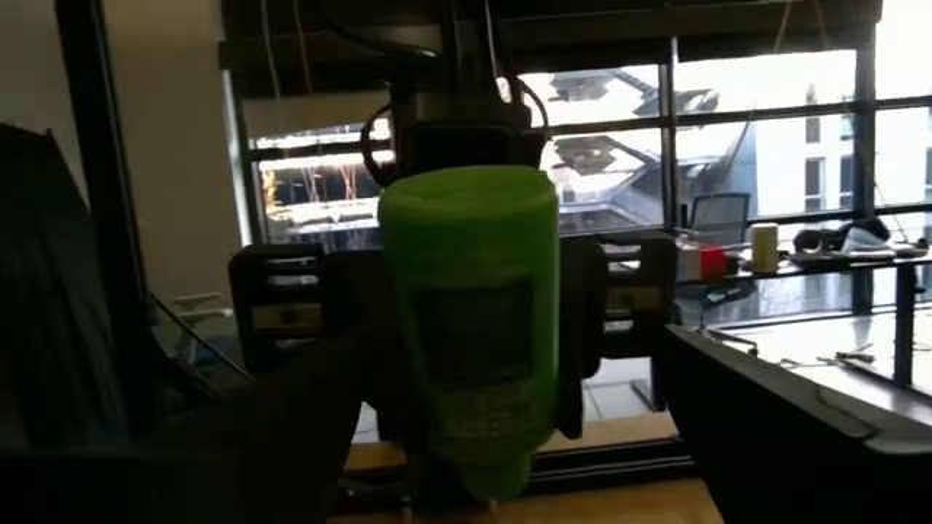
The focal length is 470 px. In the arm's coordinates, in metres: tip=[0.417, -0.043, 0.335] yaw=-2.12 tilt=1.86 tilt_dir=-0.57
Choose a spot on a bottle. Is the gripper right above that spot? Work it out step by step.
Bottle: at (474, 315)
Going straight down, the gripper lands at: (521, 341)
Offset right in the image ~ -0.010 m
Offset up in the image ~ -0.005 m (as if seen from straight overhead; perspective puts the point's pixel above the landing spot)
Image right, in the arm's axes = (cos(yaw), sin(yaw)) = (cos(-2.12), sin(-2.12)) = (-0.522, -0.853)
Image up, in the arm's axes = (-sin(yaw), cos(yaw)) = (0.853, -0.522)
Move = offset right * image right + offset up * image up = -0.010 * (-0.522, -0.853) + (-0.005) * (0.853, -0.522) = (0.001, 0.011) m
New position = tip + move = (0.417, -0.043) + (0.001, 0.011) = (0.418, -0.032) m
Length of the move = sqrt(0.001**2 + 0.011**2) = 0.011 m
Lined up (within 0.02 m)? 0.011 < 0.02, so yes
